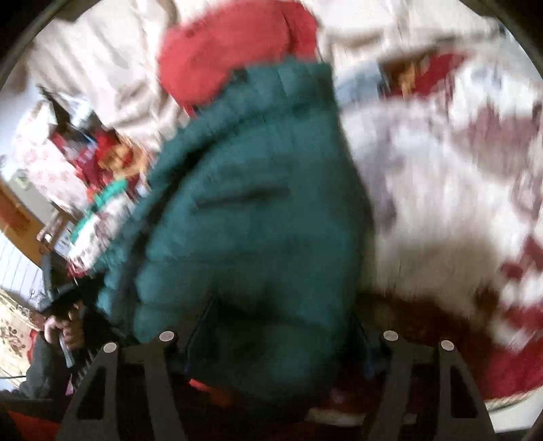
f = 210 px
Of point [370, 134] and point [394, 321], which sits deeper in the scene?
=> point [370, 134]
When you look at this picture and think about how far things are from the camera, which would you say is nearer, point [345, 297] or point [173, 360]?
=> point [173, 360]
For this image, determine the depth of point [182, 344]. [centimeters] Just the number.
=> 7.3
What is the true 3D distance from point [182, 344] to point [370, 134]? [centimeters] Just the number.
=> 24.9
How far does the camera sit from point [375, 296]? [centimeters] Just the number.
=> 10.9
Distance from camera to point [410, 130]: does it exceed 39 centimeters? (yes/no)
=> no
